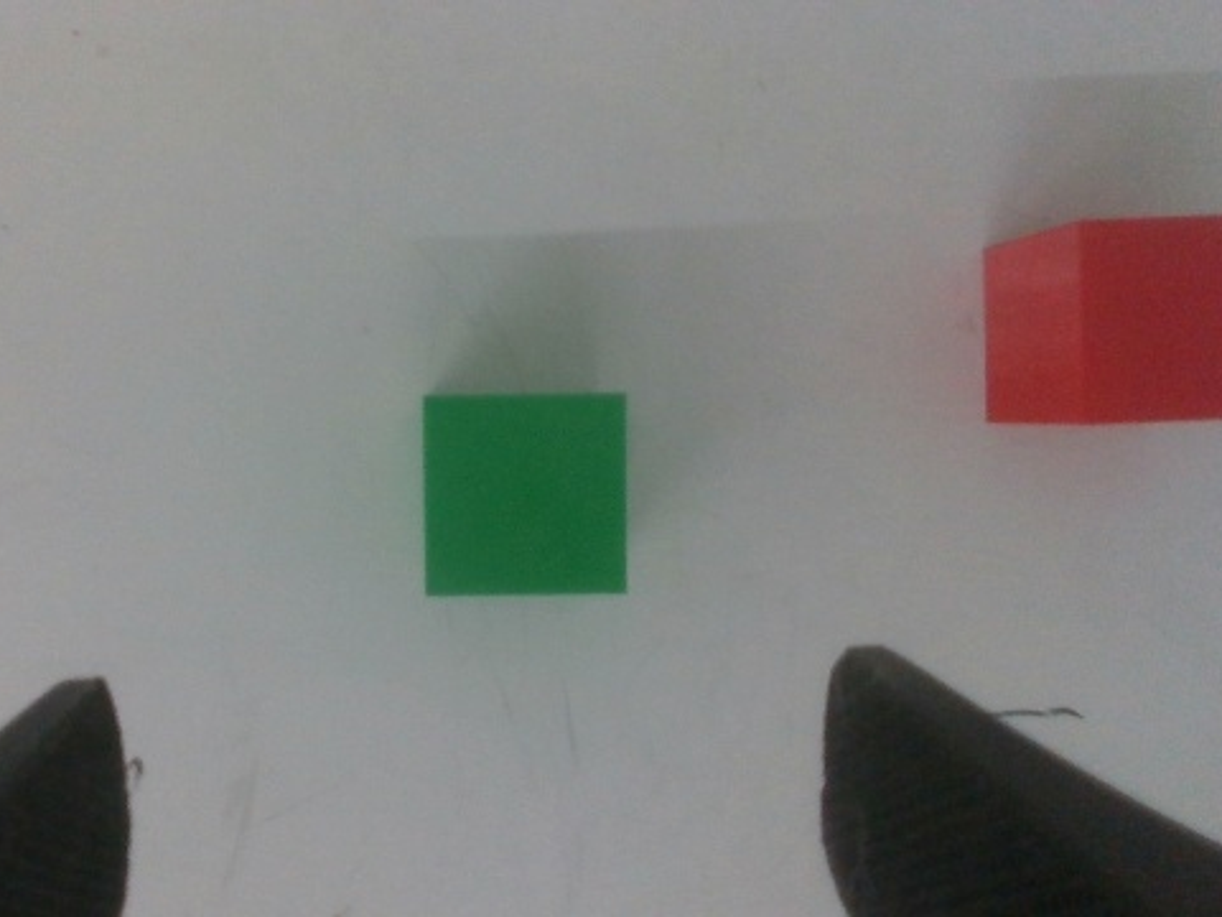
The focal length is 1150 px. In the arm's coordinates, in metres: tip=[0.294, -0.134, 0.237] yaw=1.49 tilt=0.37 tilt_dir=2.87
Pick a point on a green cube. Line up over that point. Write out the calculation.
Green cube: at (523, 492)
Spot straight below the gripper: (424, 592)
Error right in the picture ≈ 0.024 m
Error up in the picture ≈ 0.022 m
Picture right, in the arm's axes = (cos(yaw), sin(yaw)) = (cos(1.49), sin(1.49)) = (0.081, 0.997)
Picture up, in the arm's axes = (-sin(yaw), cos(yaw)) = (-0.997, 0.081)
Move = error right * picture right + error up * picture up = 0.024 * (0.081, 0.997) + 0.022 * (-0.997, 0.081) = (-0.020, 0.026) m
Target = tip + move = (0.294, -0.134) + (-0.020, 0.026) = (0.274, -0.108) m
Length of the move = sqrt((-0.020)^2 + 0.026^2) = 0.033 m
Lined up before moving (within 0.02 m)? 0.033 >= 0.02, so no
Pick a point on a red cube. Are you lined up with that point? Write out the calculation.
Red cube: at (1123, 317)
Spot straight below the gripper: (424, 592)
Error right in the picture ≈ 0.158 m
Error up in the picture ≈ 0.058 m
Picture right, in the arm's axes = (cos(yaw), sin(yaw)) = (cos(1.49), sin(1.49)) = (0.081, 0.997)
Picture up, in the arm's axes = (-sin(yaw), cos(yaw)) = (-0.997, 0.081)
Move = error right * picture right + error up * picture up = 0.158 * (0.081, 0.997) + 0.058 * (-0.997, 0.081) = (-0.045, 0.162) m
Target = tip + move = (0.294, -0.134) + (-0.045, 0.162) = (0.249, 0.028) m
Length of the move = sqrt((-0.045)^2 + 0.162^2) = 0.168 m
Lined up (within 0.02 m)? 0.168 >= 0.02, so no
